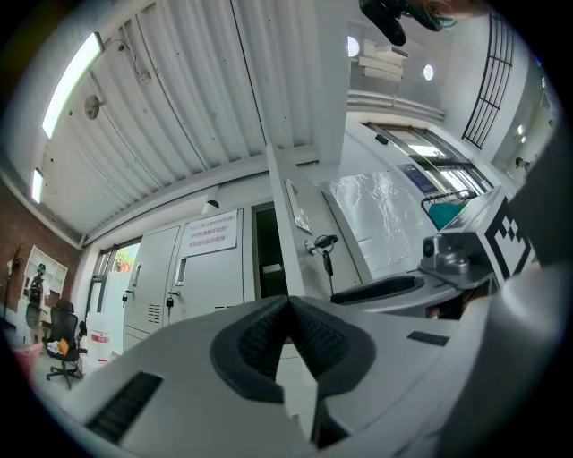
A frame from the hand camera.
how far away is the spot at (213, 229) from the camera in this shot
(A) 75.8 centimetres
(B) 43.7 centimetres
B
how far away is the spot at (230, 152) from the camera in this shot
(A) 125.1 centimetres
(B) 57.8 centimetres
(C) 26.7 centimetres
A
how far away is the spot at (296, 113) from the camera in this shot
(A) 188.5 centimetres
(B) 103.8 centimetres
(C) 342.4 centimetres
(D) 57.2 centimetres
B
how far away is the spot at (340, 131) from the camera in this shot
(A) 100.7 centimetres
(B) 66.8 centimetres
A
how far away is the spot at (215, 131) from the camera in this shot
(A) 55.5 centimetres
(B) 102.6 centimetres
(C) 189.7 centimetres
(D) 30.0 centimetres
B
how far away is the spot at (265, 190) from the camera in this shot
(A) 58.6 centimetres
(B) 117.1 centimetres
B
